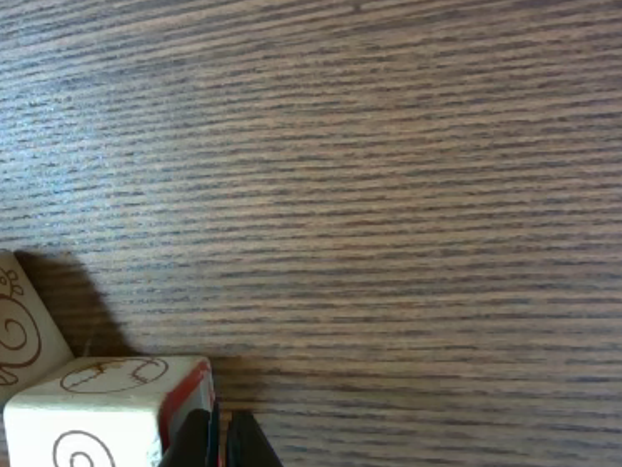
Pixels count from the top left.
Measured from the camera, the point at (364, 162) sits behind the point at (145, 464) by 2.3 cm.
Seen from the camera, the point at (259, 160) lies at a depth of 10.8 cm.
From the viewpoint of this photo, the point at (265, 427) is 11.3 cm away.
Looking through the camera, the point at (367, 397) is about 11.0 cm away.
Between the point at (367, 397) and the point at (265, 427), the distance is 2.2 cm.
